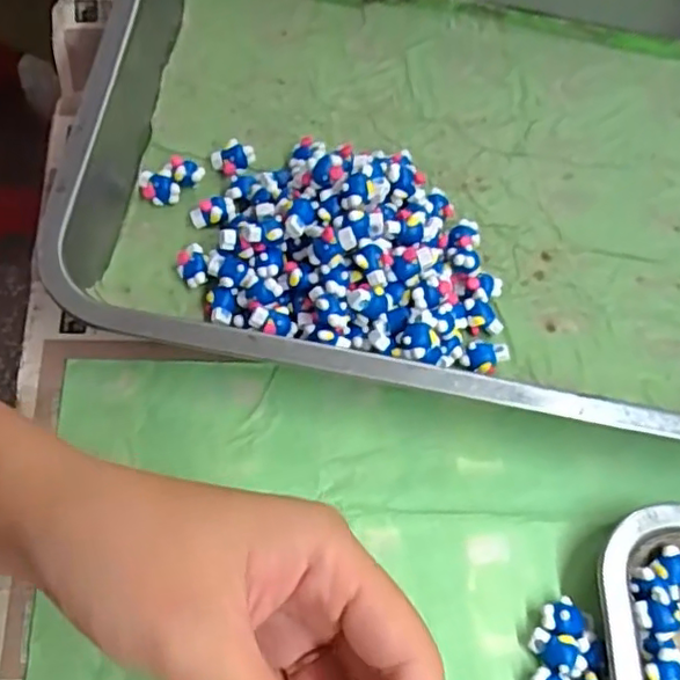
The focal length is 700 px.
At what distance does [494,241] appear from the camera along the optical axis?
0.382 meters

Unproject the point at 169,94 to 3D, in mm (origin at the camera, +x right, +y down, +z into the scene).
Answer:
(-97, -133, 394)

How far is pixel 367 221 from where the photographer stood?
1.062ft

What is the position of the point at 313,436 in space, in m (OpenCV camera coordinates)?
(-0.014, 0.046, 0.320)

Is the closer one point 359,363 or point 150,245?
point 359,363

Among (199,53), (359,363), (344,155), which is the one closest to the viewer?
(359,363)

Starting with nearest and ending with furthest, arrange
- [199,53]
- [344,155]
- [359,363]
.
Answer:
[359,363] → [344,155] → [199,53]

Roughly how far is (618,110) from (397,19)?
132 mm

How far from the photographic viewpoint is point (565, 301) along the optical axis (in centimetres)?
37.3

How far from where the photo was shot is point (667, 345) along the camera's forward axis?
367 mm

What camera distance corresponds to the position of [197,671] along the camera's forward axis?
158 millimetres

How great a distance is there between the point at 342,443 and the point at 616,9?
0.295 meters

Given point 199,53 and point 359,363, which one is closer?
point 359,363

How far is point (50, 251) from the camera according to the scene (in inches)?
11.93

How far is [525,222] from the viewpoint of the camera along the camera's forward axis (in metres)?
0.388

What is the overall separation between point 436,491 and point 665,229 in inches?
7.57

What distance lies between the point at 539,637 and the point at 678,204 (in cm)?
24.4

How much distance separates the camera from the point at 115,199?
372mm

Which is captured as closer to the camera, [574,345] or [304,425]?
[304,425]

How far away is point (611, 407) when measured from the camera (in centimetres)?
30.2

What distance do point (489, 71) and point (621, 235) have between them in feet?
0.391

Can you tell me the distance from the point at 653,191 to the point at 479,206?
0.094 metres

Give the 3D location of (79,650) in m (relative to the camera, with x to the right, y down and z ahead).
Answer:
(-0.105, 0.125, 0.259)
